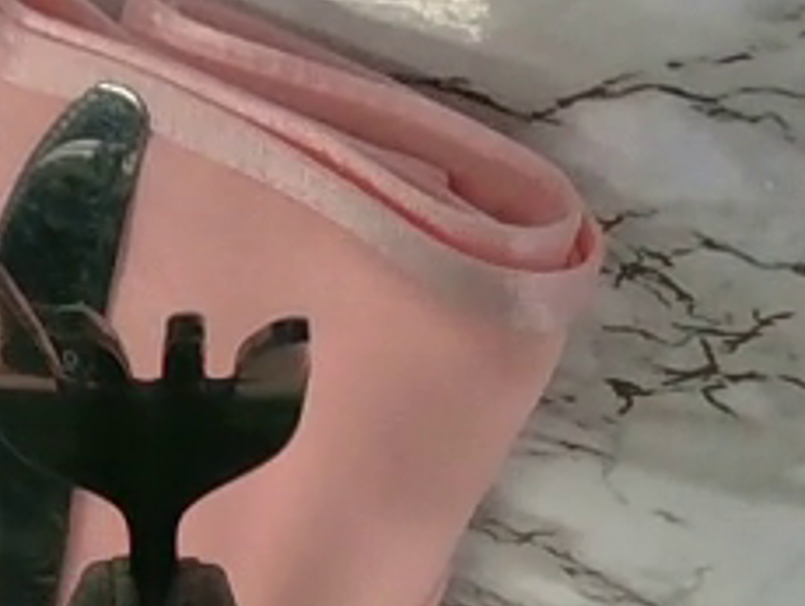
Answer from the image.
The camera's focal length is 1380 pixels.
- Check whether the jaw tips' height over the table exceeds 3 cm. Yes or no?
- Yes.
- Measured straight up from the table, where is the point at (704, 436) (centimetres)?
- Its height is 0.0 cm.
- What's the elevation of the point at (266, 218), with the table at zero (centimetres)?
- It's 1.6 cm up.
